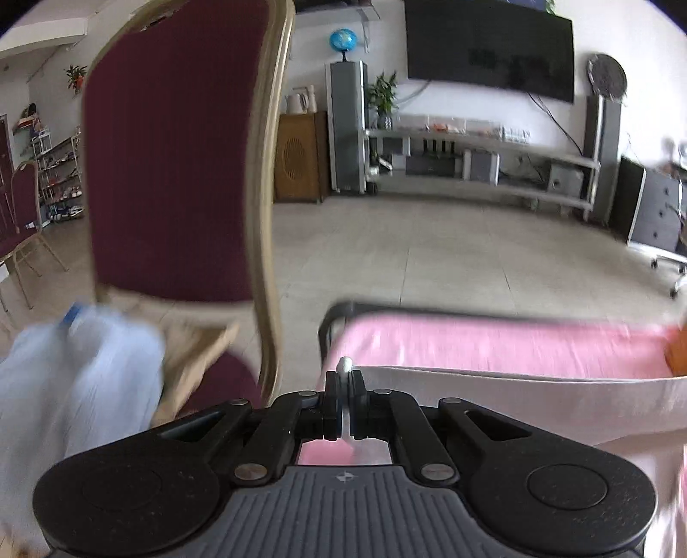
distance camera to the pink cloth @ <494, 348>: 40.5 cm.
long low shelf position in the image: <481, 172>
